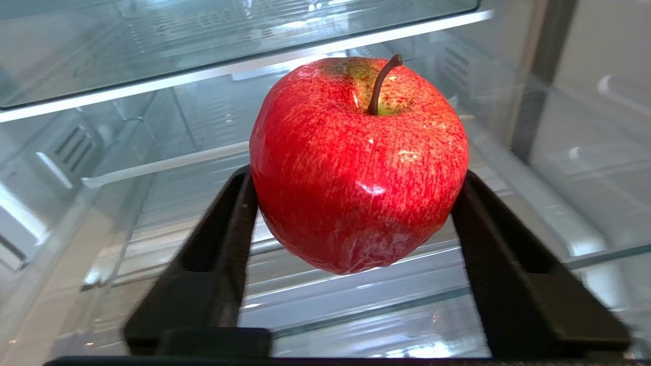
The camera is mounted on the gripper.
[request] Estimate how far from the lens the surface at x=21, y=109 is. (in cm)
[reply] 27.7 cm
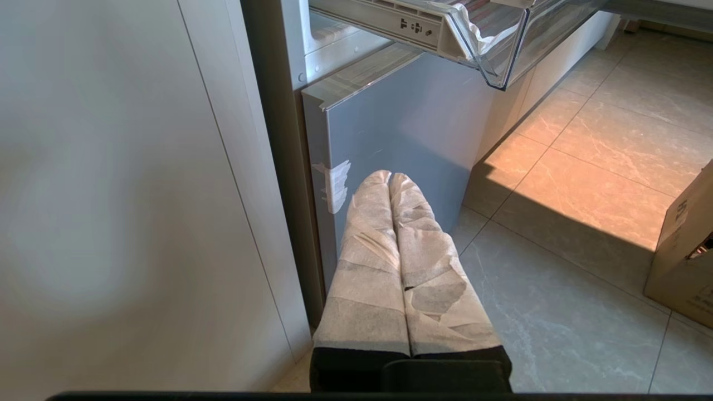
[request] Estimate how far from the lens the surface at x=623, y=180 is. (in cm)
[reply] 148.9 cm
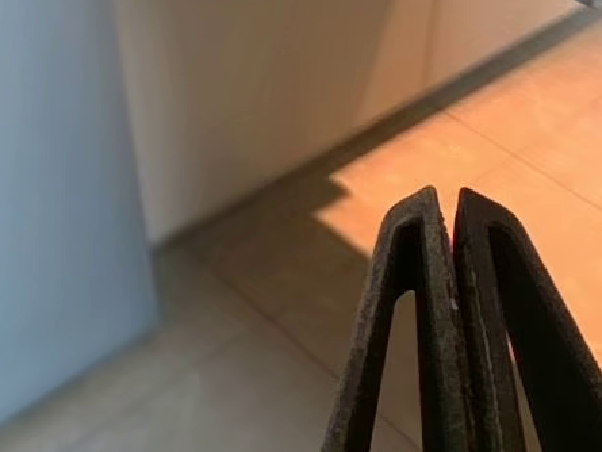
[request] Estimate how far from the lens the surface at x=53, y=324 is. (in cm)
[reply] 110.3 cm
